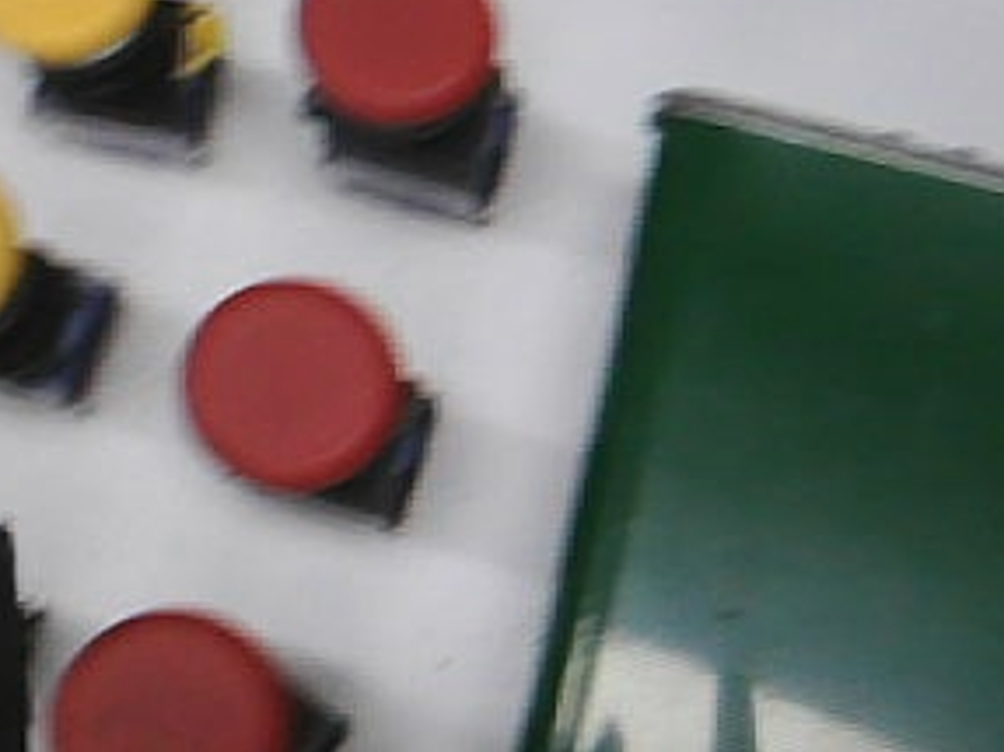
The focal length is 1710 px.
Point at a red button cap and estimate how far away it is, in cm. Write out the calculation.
Position in the image: (295, 389)
Edge pixels: (216, 307), (370, 461)
Apparent span = sqrt((370 - 216)^2 + (461 - 307)^2) = 218 px
True span ≈ 3.7 cm
Depth = focal length * true span / apparent span = 1710 * 3.7 / 218 = 29.0 cm
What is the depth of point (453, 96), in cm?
30.9
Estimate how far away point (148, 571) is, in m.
0.35
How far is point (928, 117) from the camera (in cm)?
38.9
